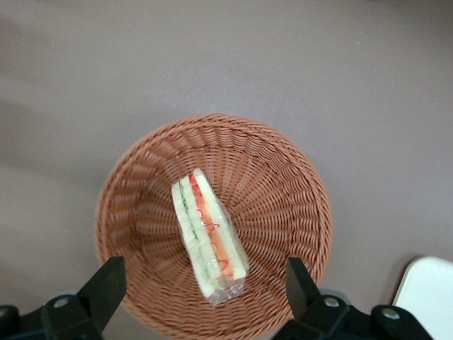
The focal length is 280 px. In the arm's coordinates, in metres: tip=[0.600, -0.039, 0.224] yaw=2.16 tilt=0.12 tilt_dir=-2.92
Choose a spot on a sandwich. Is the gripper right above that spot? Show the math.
Sandwich: pixel (207, 237)
Where the gripper would land: (211, 213)
Gap right in the picture ≈ -0.004 m
Gap up in the picture ≈ -0.022 m
Picture right, in the arm's axes = (cos(yaw), sin(yaw)) = (cos(2.16), sin(2.16)) = (-0.556, 0.831)
Picture up, in the arm's axes = (-sin(yaw), cos(yaw)) = (-0.831, -0.556)
Move = gap right × picture right + gap up × picture up = -0.004 × (-0.556, 0.831) + (-0.022) × (-0.831, -0.556) = (0.021, 0.009) m
Target = tip + move = (0.600, -0.039) + (0.021, 0.009) = (0.621, -0.030) m
Length of the move = √(0.021² + 0.009²) = 0.023 m
Lined up (within 0.02 m)? 0.023 ≥ 0.02, so no
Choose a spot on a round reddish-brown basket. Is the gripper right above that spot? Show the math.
Round reddish-brown basket: pixel (289, 184)
Where the gripper would land: (211, 213)
Gap right in the picture ≈ 0.105 m
Gap up in the picture ≈ 0.025 m
Picture right, in the arm's axes = (cos(yaw), sin(yaw)) = (cos(2.16), sin(2.16)) = (-0.556, 0.831)
Picture up, in the arm's axes = (-sin(yaw), cos(yaw)) = (-0.831, -0.556)
Move = gap right × picture right + gap up × picture up = 0.105 × (-0.556, 0.831) + 0.025 × (-0.831, -0.556) = (-0.079, 0.073) m
Target = tip + move = (0.600, -0.039) + (-0.079, 0.073) = (0.521, 0.034) m
Length of the move = √((-0.079)² + 0.073²) = 0.108 m
Lined up (within 0.02 m)? 0.108 ≥ 0.02, so no
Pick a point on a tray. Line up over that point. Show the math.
Tray: pixel (430, 294)
Where the gripper would land: (211, 213)
Gap right in the picture ≈ 0.329 m
Gap up in the picture ≈ -0.148 m
Picture right, in the arm's axes = (cos(yaw), sin(yaw)) = (cos(2.16), sin(2.16)) = (-0.556, 0.831)
Picture up, in the arm's axes = (-sin(yaw), cos(yaw)) = (-0.831, -0.556)
Move = gap right × picture right + gap up × picture up = 0.329 × (-0.556, 0.831) + (-0.148) × (-0.831, -0.556) = (-0.060, 0.356) m
Target = tip + move = (0.600, -0.039) + (-0.060, 0.356) = (0.540, 0.317) m
Length of the move = √((-0.060)² + 0.356²) = 0.361 m
Lined up before moving (within 0.02 m)? 0.361 ≥ 0.02, so no
